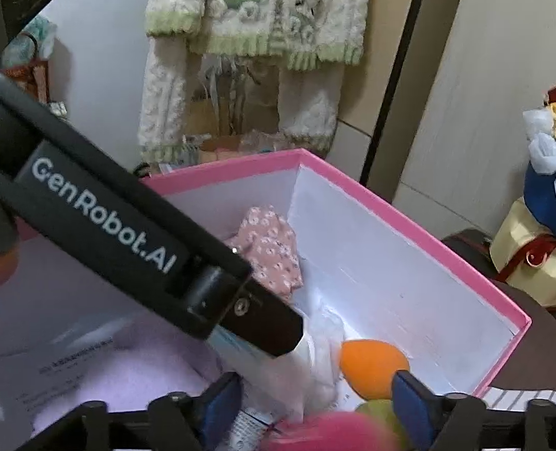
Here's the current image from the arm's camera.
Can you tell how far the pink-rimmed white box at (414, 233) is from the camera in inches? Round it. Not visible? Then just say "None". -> 9 inches
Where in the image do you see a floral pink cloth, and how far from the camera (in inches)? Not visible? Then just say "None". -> (269, 249), 10 inches
